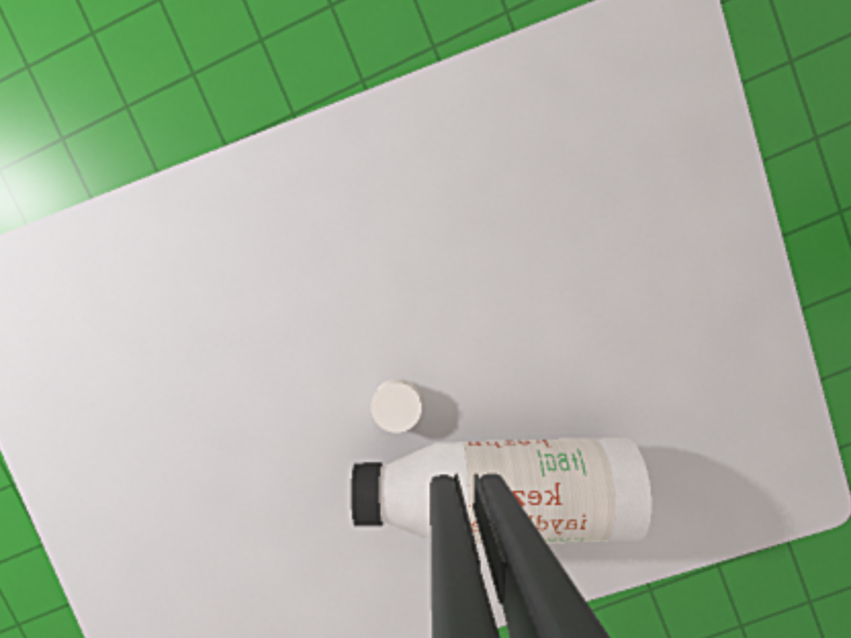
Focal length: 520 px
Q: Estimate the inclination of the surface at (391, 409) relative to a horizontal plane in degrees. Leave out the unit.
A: 0
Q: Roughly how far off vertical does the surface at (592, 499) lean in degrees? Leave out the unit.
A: 81
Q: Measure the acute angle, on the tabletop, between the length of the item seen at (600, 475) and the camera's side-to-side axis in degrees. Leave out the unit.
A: 2
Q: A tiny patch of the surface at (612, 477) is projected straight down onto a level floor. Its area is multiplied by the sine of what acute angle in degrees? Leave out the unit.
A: 58
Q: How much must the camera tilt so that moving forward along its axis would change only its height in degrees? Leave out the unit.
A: 2
